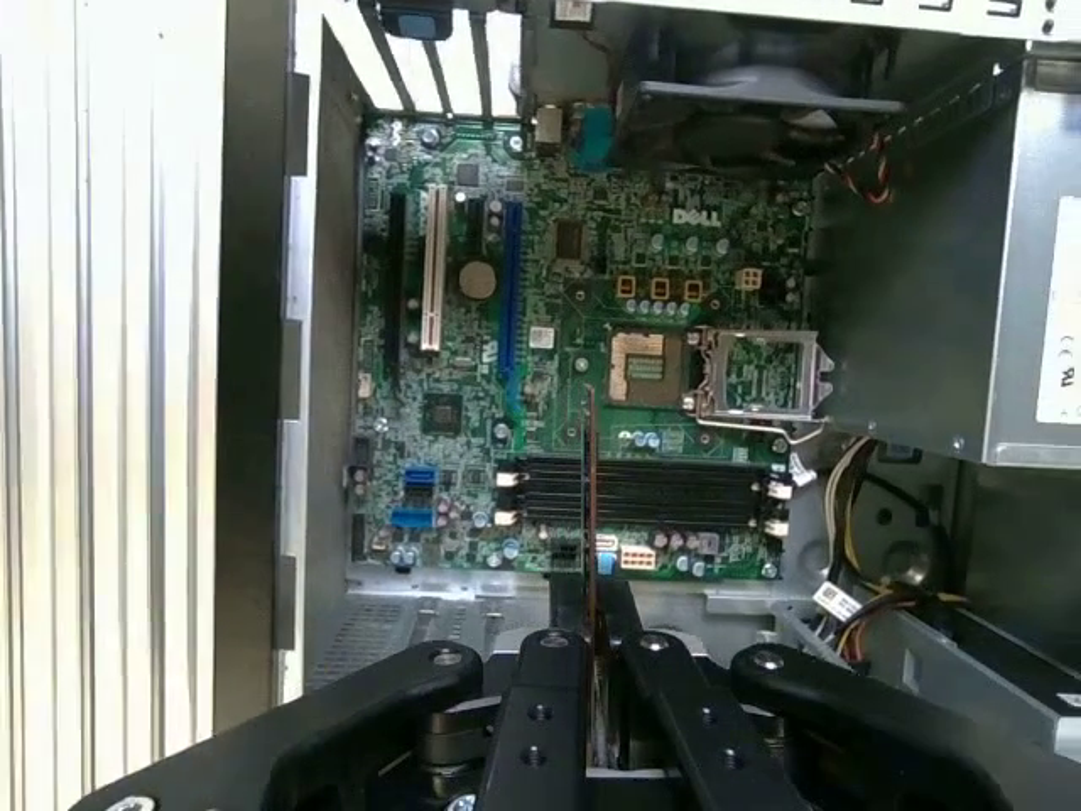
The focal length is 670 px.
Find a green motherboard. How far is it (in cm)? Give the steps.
Pixel: (580, 279)
Opposite edges: (566, 549), (587, 172)
Apparent size = √((587 - 566)² + (549 - 172)²) = 378 px
True size ≈ 20.5 cm
Depth = focal length · true size / apparent size = 670 · 20.5 / 378 = 36.3 cm
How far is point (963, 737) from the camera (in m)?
0.086
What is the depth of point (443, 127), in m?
0.354
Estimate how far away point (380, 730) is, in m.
0.097
